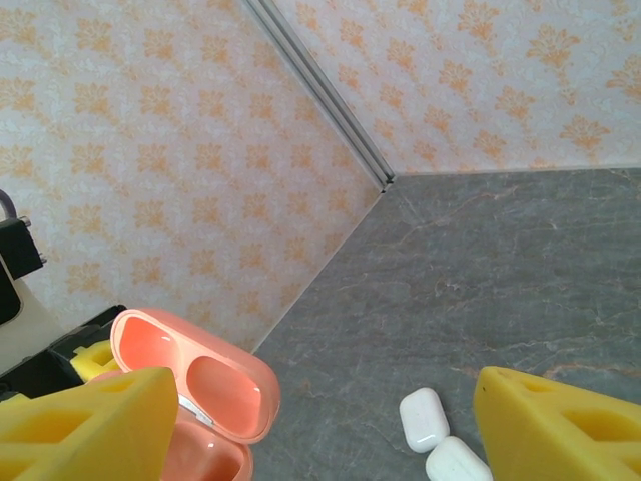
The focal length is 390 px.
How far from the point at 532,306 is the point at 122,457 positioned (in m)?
0.433

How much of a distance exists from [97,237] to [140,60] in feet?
0.974

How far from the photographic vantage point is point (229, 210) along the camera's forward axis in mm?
736

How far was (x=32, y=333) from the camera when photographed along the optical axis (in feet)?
0.540

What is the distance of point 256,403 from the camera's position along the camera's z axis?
10.5 cm

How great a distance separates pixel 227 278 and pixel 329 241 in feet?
0.757

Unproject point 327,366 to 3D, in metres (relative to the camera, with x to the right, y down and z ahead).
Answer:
(0.003, 0.182, 0.550)

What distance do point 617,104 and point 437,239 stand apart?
272 mm

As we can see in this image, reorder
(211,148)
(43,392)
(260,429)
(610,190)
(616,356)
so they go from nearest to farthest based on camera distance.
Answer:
(260,429) → (43,392) → (616,356) → (610,190) → (211,148)

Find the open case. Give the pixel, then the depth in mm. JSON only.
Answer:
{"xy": [201, 381], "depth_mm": 114}

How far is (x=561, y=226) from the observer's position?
464 mm

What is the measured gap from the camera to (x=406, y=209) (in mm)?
711

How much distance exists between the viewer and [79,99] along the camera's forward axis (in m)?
0.597

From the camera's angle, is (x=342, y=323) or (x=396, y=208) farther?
(x=396, y=208)

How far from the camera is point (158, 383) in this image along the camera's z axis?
0.084 m

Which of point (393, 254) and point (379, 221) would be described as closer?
point (393, 254)

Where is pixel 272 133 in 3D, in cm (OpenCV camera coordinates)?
(-10.0, -20.1, 76.1)

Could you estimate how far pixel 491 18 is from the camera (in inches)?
18.46
